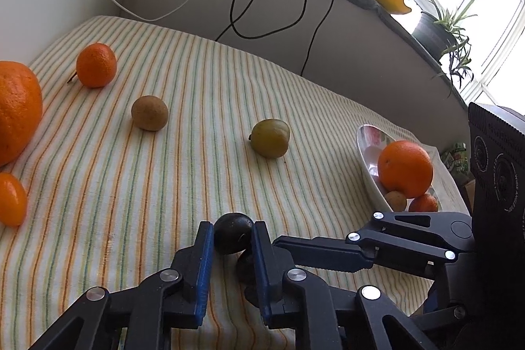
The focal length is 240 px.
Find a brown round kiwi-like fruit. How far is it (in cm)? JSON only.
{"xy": [149, 113], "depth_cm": 15.8}
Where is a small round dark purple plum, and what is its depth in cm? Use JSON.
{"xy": [232, 238], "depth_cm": 11.7}
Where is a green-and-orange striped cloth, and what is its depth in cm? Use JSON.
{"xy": [119, 220], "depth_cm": 11.9}
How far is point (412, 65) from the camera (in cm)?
45.9
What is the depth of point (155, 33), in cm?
26.1
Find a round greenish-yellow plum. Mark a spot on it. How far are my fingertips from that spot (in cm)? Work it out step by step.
Where the fingertips would meet: pixel (232, 229), depth ≈ 13.1 cm
Round greenish-yellow plum: pixel (270, 138), depth ≈ 18.8 cm
Ahead = object depth - fingertip depth = 18.8 - 13.1 = 5.7 cm
Right of the fingertips ≈ 3.0 cm
Down from the fingertips ≈ -5.6 cm
Straight-line distance = sqrt(ahead^2 + right^2 + down^2) = sqrt(5.7^2 + 3.0^2 + (-5.6)^2) = 8.5 cm
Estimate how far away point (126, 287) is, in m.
0.098
